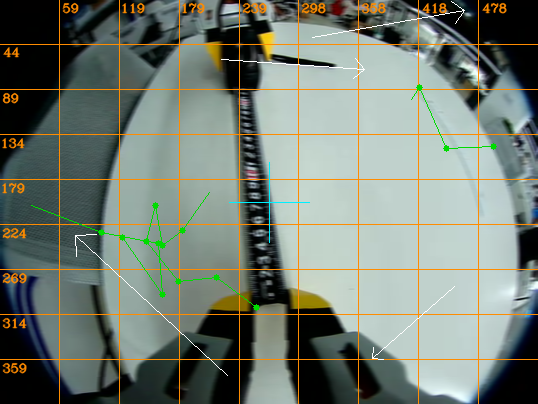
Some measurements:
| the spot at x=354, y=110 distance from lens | 19 cm |
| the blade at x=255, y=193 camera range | 14 cm |
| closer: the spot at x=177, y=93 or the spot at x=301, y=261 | The spot at x=301, y=261 |
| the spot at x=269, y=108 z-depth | 18 cm |
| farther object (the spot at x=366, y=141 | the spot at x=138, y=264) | The spot at x=366, y=141 |
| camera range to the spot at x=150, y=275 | 13 cm |
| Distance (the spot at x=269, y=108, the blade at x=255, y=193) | 11 cm |
